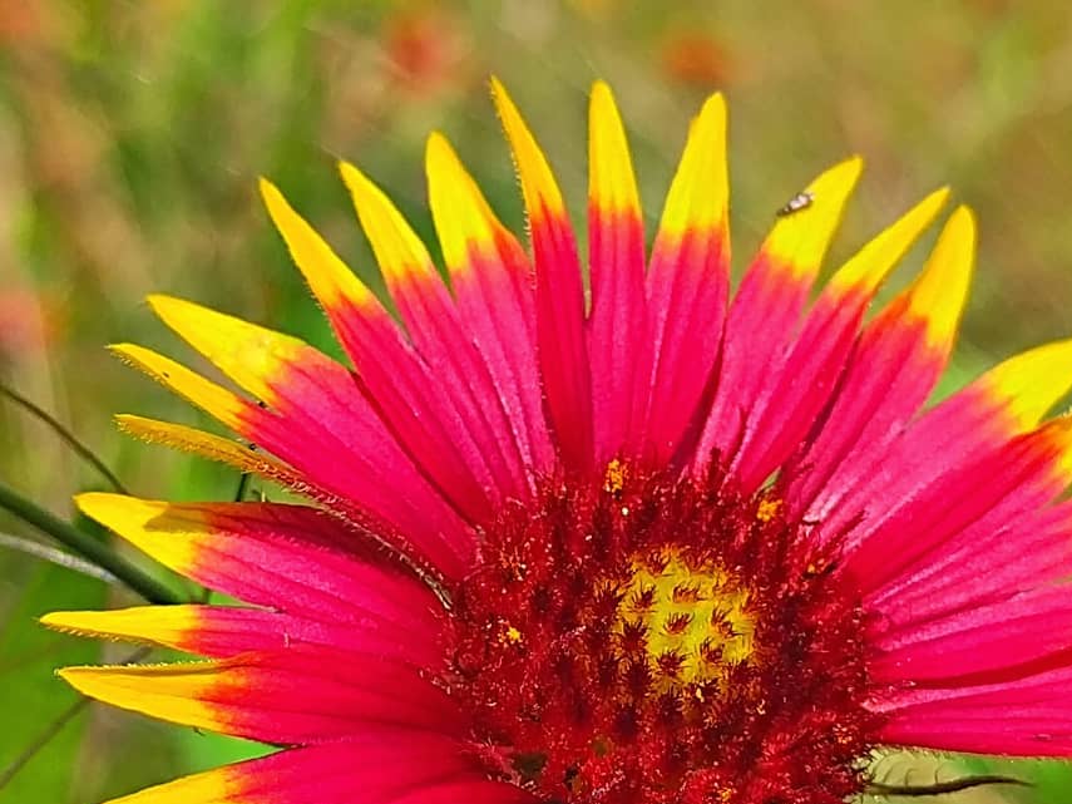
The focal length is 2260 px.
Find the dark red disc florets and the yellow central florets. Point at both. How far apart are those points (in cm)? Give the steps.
Dark red disc florets: pixel (666, 670), depth ≈ 10.2 cm
Yellow central florets: pixel (687, 620), depth ≈ 10.5 cm
Gap in the image plane ≈ 0.3 cm
Depth gap = 10.5 - 10.2 = 0.3 cm
Distance = sqrt(gap in the image plane^2 + depth gap^2) = sqrt(0.3^2 + 0.3^2) = 0.4 cm
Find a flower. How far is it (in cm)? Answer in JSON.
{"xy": [662, 662], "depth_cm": 10.2}
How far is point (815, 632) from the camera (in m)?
0.108
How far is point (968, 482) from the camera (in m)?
0.108
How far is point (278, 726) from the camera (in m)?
0.089
